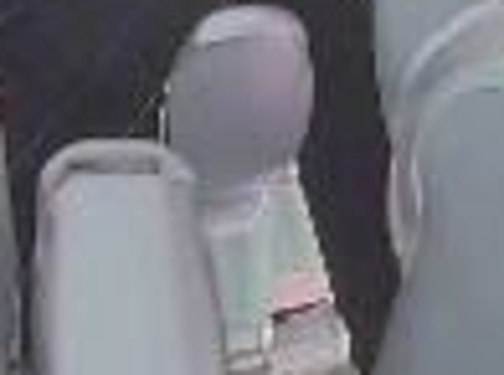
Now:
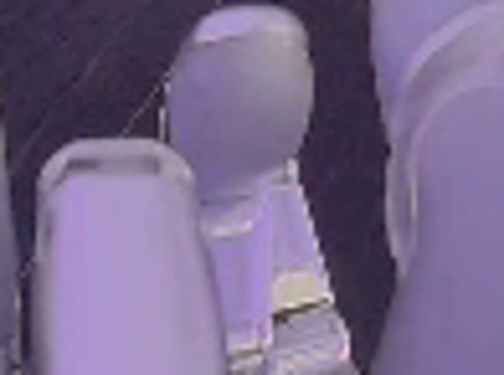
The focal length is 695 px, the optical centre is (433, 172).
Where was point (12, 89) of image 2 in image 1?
[21, 82]
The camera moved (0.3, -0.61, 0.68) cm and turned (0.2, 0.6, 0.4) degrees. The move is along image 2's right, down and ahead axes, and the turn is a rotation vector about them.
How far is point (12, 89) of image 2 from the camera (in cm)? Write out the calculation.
Same point in image 1: (21, 82)
Lens distortion: too large to triangulate
Depth by eye ≈ 67.3 cm
